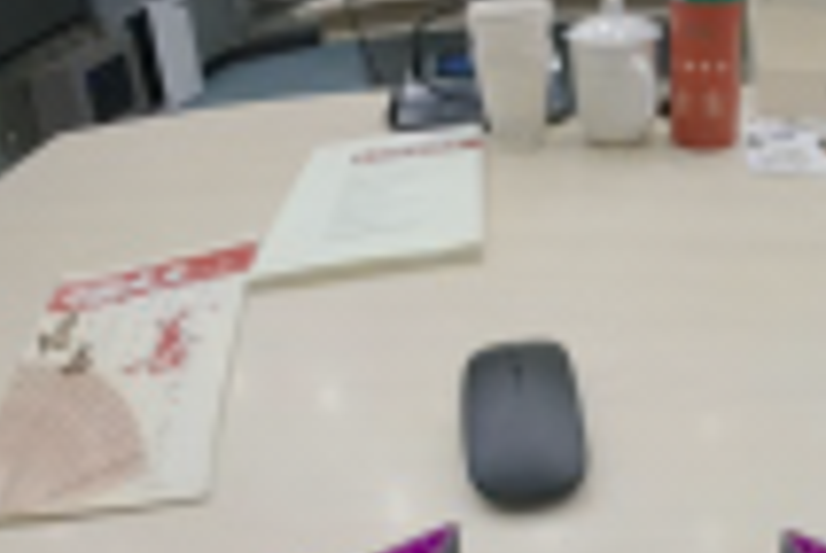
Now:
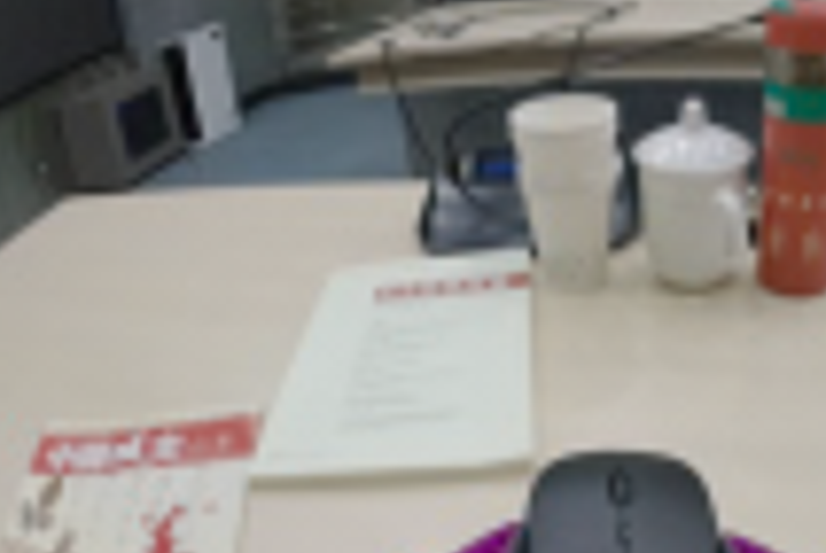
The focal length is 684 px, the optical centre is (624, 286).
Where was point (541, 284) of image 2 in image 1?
[492, 147]
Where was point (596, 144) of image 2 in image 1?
[533, 25]
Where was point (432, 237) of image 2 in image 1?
[399, 121]
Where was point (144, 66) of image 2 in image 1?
[110, 34]
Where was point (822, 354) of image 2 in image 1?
[722, 185]
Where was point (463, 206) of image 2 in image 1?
[425, 98]
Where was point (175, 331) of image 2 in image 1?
[176, 204]
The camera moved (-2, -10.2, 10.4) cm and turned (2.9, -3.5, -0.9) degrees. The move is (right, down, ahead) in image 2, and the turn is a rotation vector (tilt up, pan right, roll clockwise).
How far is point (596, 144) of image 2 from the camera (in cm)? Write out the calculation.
In image 1: (533, 25)
Lens distortion: too large to triangulate
Depth ≈ 48.9 cm
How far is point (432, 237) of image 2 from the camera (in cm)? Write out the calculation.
In image 1: (399, 121)
Lens distortion: too large to triangulate
Depth ≈ 61.4 cm
